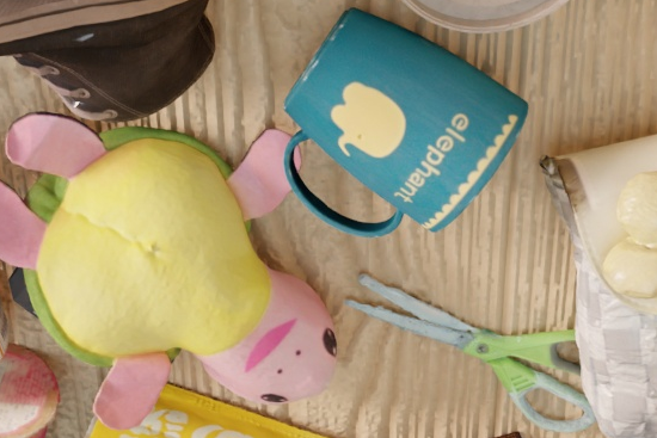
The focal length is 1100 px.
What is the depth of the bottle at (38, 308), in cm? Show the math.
Endpoints: (12, 271), (174, 359)
Actual span ≈ 11.3 cm
Apparent span = √((174 - 12)² + (359 - 271)²) = 184 px
Distance = focal length · actual span / apparent span = 1100 · 11.3 / 184 = 67.6 cm
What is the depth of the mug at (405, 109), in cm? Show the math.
Endpoints: (300, 76), (478, 195)
Actual span ≈ 11.2 cm
Apparent span = √((478 - 300)² + (195 - 76)²) = 214 px
Distance = focal length · actual span / apparent span = 1100 · 11.2 / 214 = 57.6 cm
